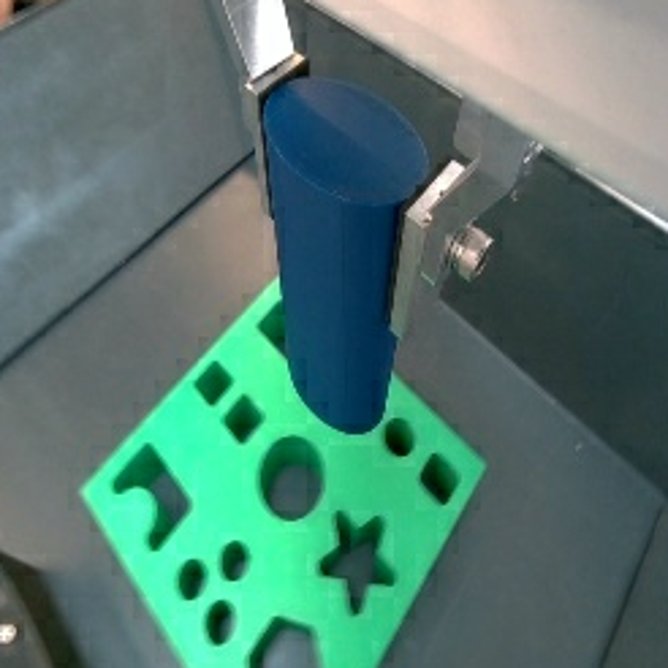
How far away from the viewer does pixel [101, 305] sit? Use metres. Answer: 0.464 m
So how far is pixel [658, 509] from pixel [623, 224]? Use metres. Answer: 0.203 m
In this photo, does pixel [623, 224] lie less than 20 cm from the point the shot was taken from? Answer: no
